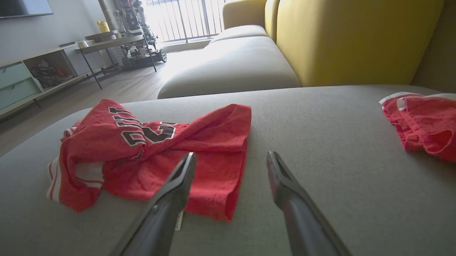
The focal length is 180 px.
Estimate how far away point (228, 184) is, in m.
0.209
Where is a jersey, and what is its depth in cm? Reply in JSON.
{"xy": [160, 160], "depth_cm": 25.6}
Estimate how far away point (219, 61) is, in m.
0.841
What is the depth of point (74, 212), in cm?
22.8
